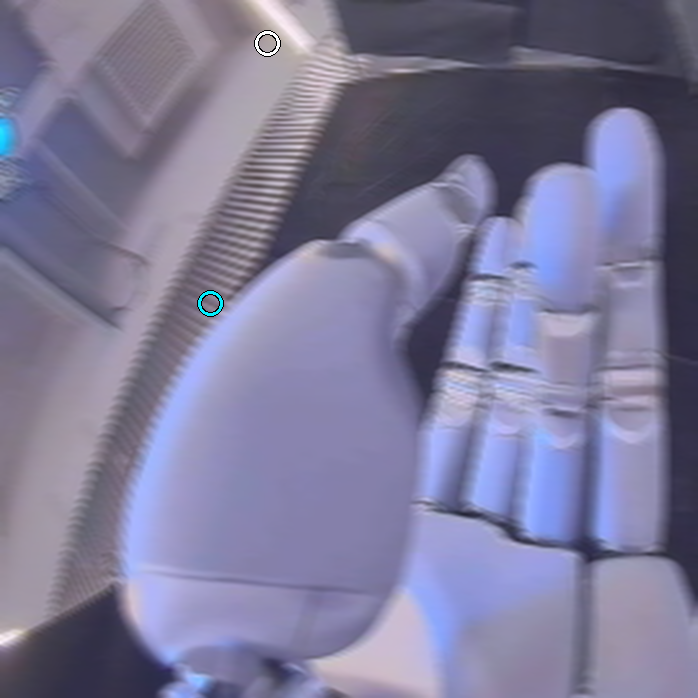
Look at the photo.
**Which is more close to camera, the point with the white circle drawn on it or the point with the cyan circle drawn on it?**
point with the cyan circle drawn on it

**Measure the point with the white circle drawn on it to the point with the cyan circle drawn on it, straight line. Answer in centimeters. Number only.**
140

